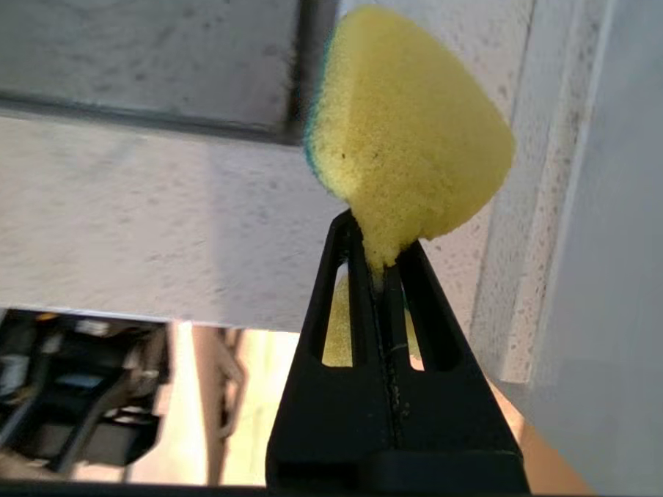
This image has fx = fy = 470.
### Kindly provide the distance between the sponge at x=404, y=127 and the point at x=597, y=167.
14.9 centimeters

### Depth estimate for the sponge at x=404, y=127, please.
10.9 centimeters

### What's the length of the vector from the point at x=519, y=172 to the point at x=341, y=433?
21.6 centimeters

